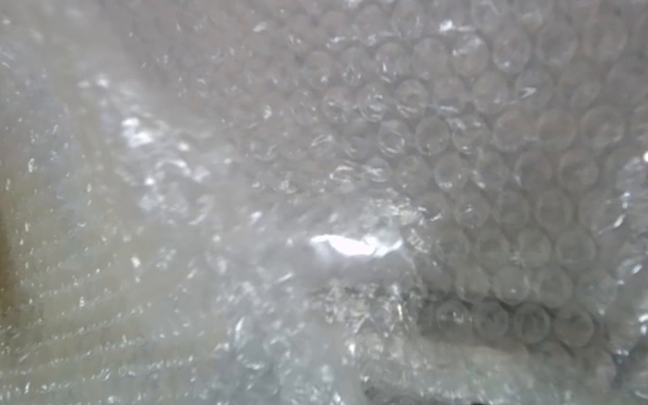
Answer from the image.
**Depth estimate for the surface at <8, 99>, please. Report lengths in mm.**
196 millimetres

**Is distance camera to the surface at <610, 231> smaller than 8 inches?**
Yes

